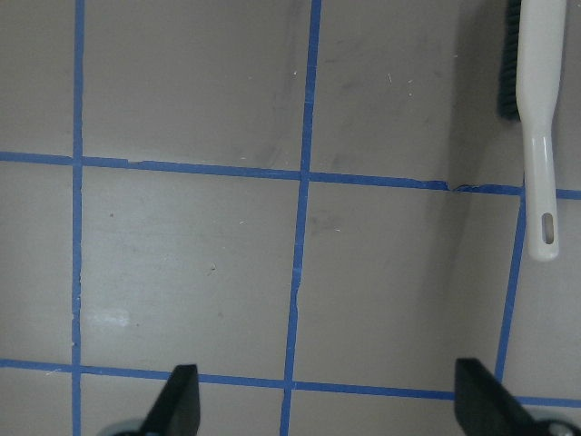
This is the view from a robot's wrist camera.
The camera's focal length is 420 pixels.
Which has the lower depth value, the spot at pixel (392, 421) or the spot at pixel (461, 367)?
spot at pixel (461, 367)
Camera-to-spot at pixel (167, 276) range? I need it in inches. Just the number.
18.5
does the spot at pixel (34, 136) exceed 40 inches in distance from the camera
No
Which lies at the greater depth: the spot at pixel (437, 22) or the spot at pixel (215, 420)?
spot at pixel (215, 420)
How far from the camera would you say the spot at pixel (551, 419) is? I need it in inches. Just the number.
19.3
